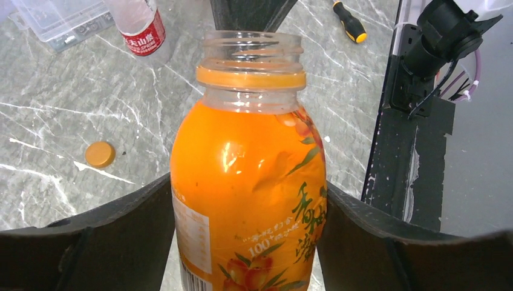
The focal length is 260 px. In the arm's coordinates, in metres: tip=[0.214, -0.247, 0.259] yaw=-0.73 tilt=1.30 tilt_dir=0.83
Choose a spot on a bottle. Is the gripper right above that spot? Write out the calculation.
Bottle: pixel (248, 163)
Where the gripper would land: (245, 177)
Offset right in the image ≈ 0.001 m
Offset up in the image ≈ -0.016 m (measured in the arm's xy plane; from this camera angle, the point appears above the landing spot)
Image right, in the arm's axes = (cos(yaw), sin(yaw)) = (cos(-0.73), sin(-0.73)) = (0.745, -0.667)
Image up, in the arm's axes = (-sin(yaw), cos(yaw)) = (0.667, 0.745)
Move = offset right × image right + offset up × image up = 0.001 × (0.745, -0.667) + (-0.016) × (0.667, 0.745) = (-0.010, -0.013) m
Target = tip + move = (0.214, -0.247) + (-0.010, -0.013) = (0.204, -0.260) m
Distance to move = √((-0.010)² + (-0.013)²) = 0.016 m
Lined up (within 0.02 m)? 0.016 < 0.02, so yes
